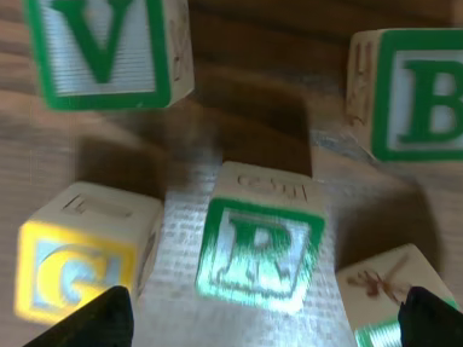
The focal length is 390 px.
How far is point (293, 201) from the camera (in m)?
0.102
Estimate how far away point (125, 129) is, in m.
0.123
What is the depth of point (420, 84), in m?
0.088
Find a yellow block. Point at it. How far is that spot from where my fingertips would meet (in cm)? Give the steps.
Where the fingertips would meet: pixel (259, 310), depth: about 9.5 cm
Yellow block: pixel (74, 262), depth: about 10.2 cm
Ahead = object depth - fingertip depth = 10.2 - 9.5 = 0.7 cm
Right of the fingertips: about -4.9 cm
Down from the fingertips: about -1.0 cm
Total distance = sqrt(ahead^2 + right^2 + down^2) = sqrt(0.7^2 + (-4.9)^2 + (-1.0)^2) = 5.0 cm
